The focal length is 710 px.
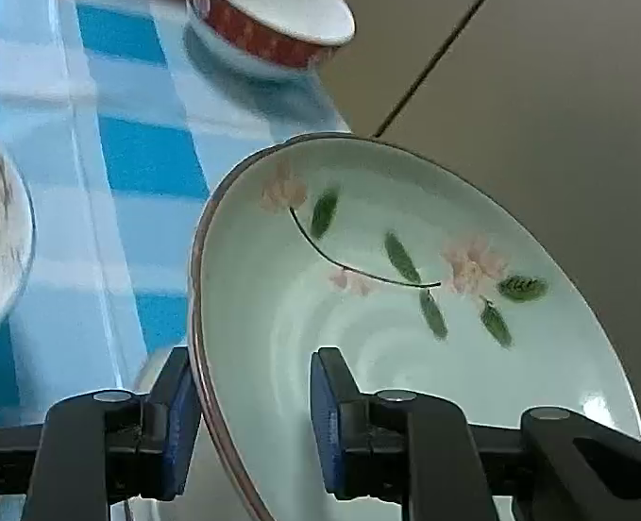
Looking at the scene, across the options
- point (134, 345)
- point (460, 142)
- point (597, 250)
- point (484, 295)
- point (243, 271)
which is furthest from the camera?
point (460, 142)

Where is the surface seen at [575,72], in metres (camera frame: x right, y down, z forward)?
(0.260, -0.185, 0.667)

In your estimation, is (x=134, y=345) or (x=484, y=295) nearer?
(x=484, y=295)

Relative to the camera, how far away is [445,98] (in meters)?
0.805

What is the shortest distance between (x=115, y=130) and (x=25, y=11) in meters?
0.103

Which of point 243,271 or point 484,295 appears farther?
point 484,295

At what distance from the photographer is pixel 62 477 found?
0.258 feet

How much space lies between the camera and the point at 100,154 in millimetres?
325

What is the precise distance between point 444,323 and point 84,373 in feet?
0.435

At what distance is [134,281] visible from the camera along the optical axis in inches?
11.36

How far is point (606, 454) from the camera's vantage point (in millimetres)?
86

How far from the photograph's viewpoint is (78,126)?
329 millimetres

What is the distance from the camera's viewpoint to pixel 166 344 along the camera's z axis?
0.278m

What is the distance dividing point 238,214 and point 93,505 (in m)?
0.107

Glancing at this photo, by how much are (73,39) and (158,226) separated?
0.453 ft

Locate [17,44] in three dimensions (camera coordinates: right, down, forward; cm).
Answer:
(-16.2, -11.4, 34.2)

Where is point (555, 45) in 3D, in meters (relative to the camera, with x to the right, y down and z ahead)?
(0.246, -0.217, 0.682)

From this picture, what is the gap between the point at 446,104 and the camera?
2.630 ft

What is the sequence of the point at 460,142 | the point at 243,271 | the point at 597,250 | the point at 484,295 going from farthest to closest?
1. the point at 460,142
2. the point at 597,250
3. the point at 484,295
4. the point at 243,271

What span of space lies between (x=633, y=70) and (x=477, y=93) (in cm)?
19.7

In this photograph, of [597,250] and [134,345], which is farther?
[597,250]

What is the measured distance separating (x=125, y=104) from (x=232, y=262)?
0.223 meters

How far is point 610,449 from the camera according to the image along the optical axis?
0.087m
